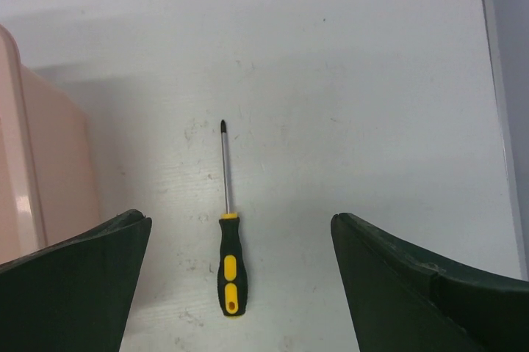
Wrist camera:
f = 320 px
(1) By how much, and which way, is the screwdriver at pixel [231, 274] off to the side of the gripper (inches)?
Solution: left by 0.4in
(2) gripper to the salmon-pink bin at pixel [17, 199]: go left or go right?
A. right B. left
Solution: B
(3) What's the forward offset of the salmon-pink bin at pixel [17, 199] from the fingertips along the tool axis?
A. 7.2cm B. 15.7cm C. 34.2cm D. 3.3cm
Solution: D
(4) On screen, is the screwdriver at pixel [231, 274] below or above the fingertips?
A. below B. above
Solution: A
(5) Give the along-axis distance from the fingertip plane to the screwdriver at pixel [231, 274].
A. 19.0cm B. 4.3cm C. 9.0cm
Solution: B
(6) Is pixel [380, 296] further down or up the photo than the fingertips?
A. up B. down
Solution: B
